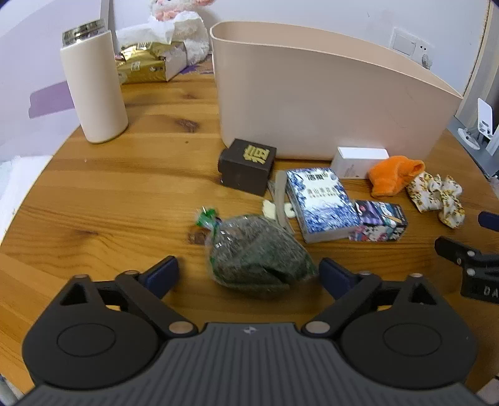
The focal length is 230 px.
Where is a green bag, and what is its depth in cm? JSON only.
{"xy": [255, 256], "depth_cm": 13.0}
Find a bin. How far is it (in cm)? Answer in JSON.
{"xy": [327, 94], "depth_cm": 15.8}
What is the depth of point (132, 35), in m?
0.313
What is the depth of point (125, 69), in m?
0.335
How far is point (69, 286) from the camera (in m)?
0.070
